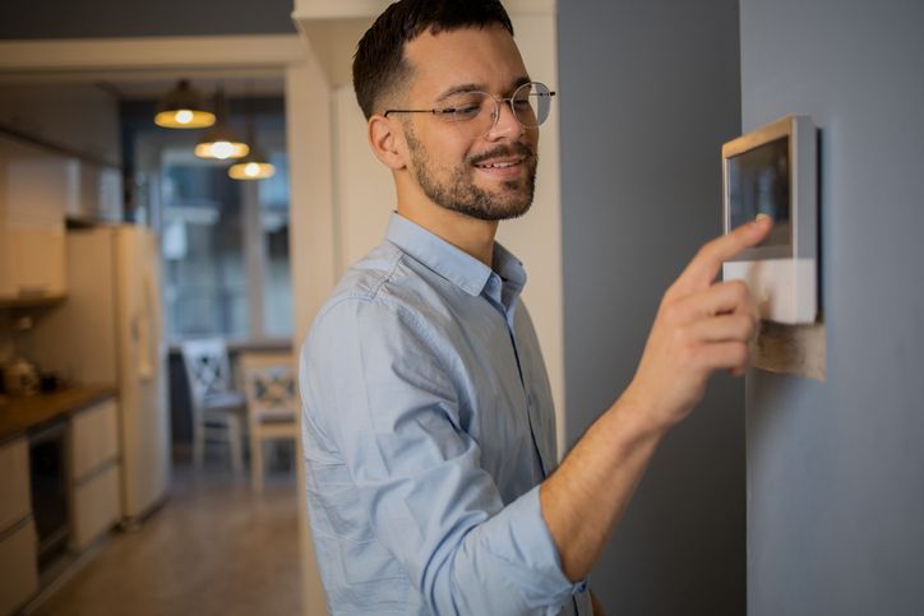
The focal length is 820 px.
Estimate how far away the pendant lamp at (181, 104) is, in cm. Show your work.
Opposite edges: (153, 117), (215, 117)
Real size ≈ 32.8 cm
Apparent size = 215 - 153 = 62 px
Depth = focal length · real size / apparent size = 820 · 32.8 / 62 = 433.8 cm
